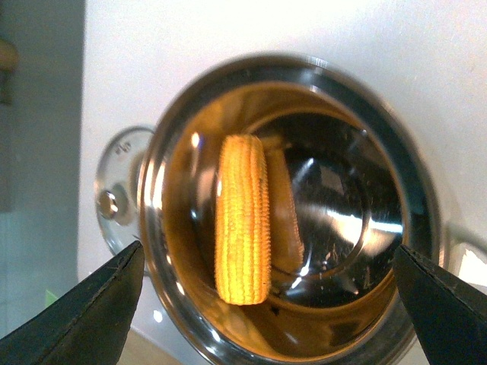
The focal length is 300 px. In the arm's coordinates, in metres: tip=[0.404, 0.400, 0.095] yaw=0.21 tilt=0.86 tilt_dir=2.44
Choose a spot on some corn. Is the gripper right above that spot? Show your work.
Corn: pixel (242, 250)
Going straight down, the gripper lands at: (385, 235)
Error right in the picture: about -0.105 m
Error up in the picture: about -0.014 m
Picture right, in the arm's axes = (cos(yaw), sin(yaw)) = (cos(0.21), sin(0.21)) = (0.978, 0.208)
Picture up, in the arm's axes = (-sin(yaw), cos(yaw)) = (-0.208, 0.978)
Move = error right * picture right + error up * picture up = -0.105 * (0.978, 0.208) + (-0.014) * (-0.208, 0.978) = (-0.100, -0.036) m
New position = tip + move = (0.404, 0.400) + (-0.100, -0.036) = (0.304, 0.364) m
Distance to move = sqrt((-0.100)^2 + (-0.036)^2) = 0.106 m
Lined up (within 0.02 m)? 0.106 >= 0.02, so no
